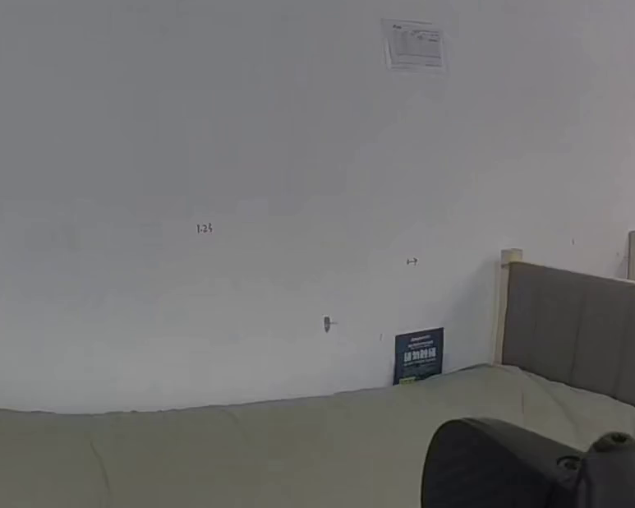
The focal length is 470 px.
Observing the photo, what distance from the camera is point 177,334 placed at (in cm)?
116.0

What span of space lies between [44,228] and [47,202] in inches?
2.61

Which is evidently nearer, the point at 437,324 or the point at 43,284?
the point at 43,284

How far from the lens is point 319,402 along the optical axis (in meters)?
1.213

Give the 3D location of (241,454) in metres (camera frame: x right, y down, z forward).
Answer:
(-0.136, 0.422, 0.924)

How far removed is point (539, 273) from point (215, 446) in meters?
0.966

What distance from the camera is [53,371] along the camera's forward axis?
105.7cm

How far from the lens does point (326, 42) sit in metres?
1.227

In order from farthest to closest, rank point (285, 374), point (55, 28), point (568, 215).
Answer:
point (568, 215), point (285, 374), point (55, 28)

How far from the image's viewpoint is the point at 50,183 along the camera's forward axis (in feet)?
3.326

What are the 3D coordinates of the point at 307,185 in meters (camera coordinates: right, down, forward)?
(-0.024, -0.181, 1.246)

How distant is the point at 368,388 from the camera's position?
1.356 m

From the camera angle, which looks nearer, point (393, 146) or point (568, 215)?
point (393, 146)

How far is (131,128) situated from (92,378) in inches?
26.20

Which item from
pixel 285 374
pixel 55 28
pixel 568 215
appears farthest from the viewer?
pixel 568 215

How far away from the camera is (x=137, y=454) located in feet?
2.882

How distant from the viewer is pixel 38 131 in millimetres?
987

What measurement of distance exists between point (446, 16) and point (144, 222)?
1117mm

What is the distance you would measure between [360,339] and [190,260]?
537 millimetres

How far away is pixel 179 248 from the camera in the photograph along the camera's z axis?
114.3 cm

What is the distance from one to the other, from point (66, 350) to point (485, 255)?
4.141ft

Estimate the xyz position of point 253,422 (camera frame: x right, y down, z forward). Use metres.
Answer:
(-0.134, 0.403, 1.079)

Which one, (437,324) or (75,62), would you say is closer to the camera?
(75,62)
